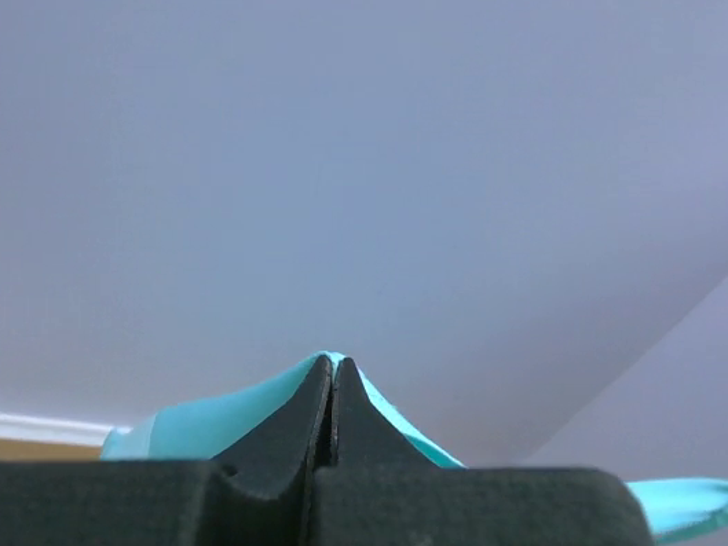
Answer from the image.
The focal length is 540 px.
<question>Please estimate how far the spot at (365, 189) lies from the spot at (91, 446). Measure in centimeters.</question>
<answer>It's about 48.6 centimeters.</answer>
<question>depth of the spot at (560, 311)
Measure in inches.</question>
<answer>Roughly 32.4 inches.</answer>
